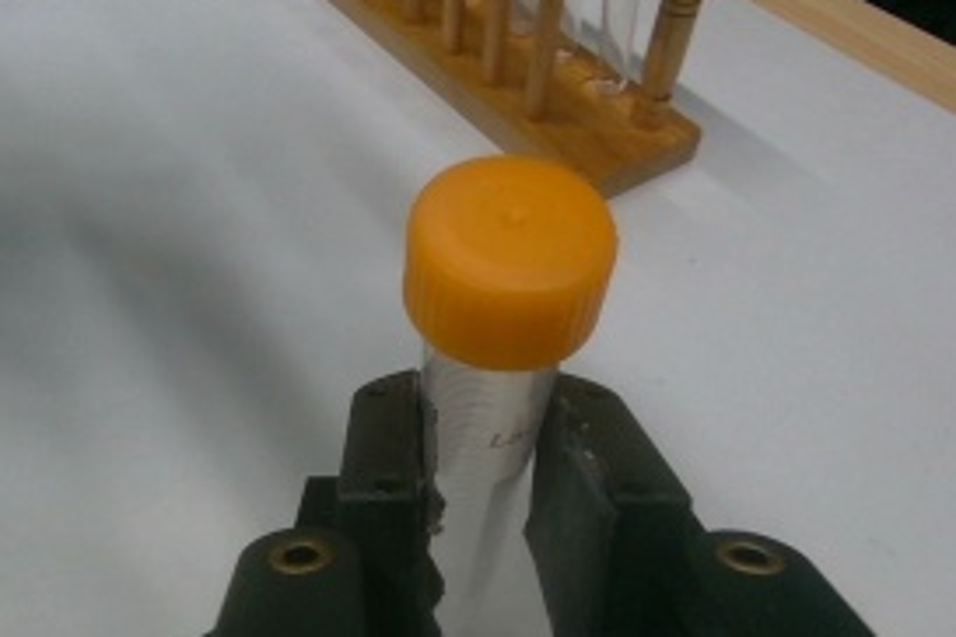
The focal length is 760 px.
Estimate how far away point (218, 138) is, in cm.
32.9
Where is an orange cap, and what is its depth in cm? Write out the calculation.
Pixel: (513, 232)
Opposite edges: (509, 159), (509, 369)
Apparent size = 369 - 159 = 210 px
True size: about 1.8 cm
Depth = focal length * true size / apparent size = 760 * 1.8 / 210 = 6.5 cm
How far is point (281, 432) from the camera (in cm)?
24.3
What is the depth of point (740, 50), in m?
0.379
